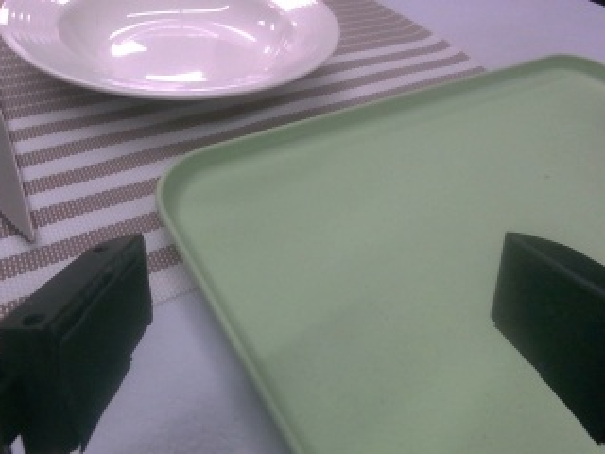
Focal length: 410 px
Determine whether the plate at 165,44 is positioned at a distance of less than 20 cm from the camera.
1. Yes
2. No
2
